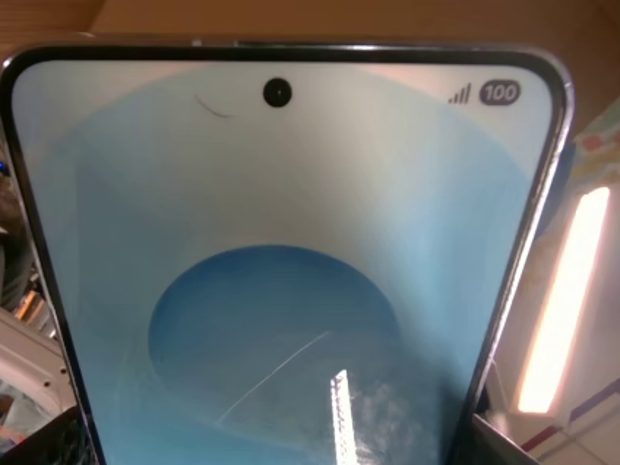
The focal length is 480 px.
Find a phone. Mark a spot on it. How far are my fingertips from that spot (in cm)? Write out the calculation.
Where the fingertips would meet: at (268, 432), depth: about 9.5 cm
Phone: at (282, 192), depth: about 6.3 cm
Ahead = object depth - fingertip depth = 6.3 - 9.5 = -3.2 cm
Right of the fingertips: about 0.2 cm
Down from the fingertips: about -4.3 cm
Straight-line distance = sqrt(ahead^2 + right^2 + down^2) = sqrt((-3.2)^2 + 0.2^2 + (-4.3)^2) = 5.4 cm
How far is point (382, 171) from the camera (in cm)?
6.2
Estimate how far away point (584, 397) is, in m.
2.643
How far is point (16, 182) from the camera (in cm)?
6.4
